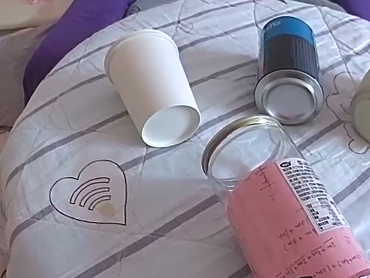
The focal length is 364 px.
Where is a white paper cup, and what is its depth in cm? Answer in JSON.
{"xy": [153, 88], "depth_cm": 29.1}
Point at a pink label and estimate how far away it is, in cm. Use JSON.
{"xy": [288, 218], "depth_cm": 19.0}
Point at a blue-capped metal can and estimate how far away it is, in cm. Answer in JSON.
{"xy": [289, 70], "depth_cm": 28.3}
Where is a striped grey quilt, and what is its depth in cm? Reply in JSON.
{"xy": [141, 259], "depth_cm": 24.9}
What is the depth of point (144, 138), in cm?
30.3
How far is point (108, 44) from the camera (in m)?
0.44
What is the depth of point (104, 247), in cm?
25.9
